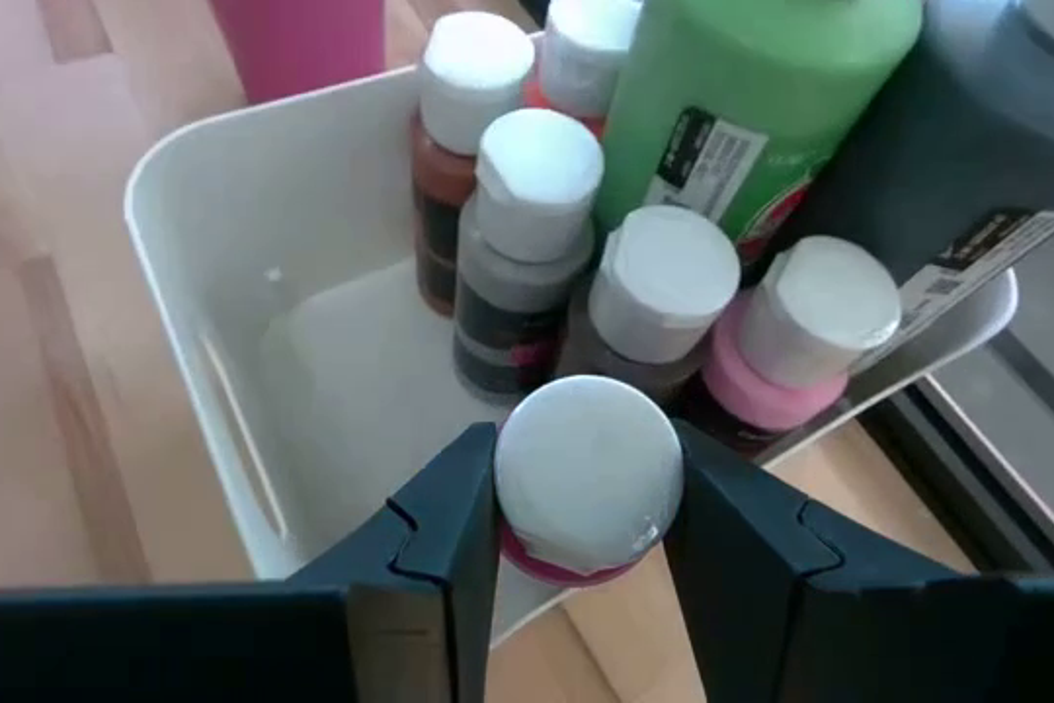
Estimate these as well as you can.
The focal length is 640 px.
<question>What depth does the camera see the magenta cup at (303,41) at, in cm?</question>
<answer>Depth: 22.6 centimetres.</answer>
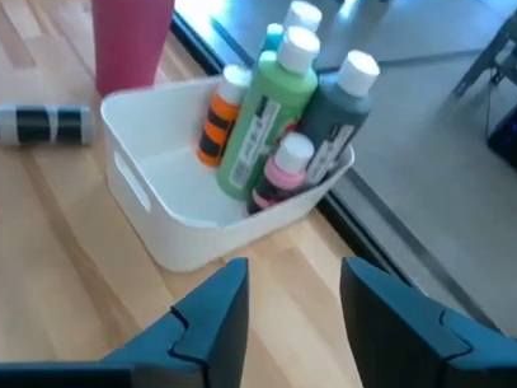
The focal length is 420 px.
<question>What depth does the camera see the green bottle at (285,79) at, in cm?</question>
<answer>Depth: 30.9 centimetres.</answer>
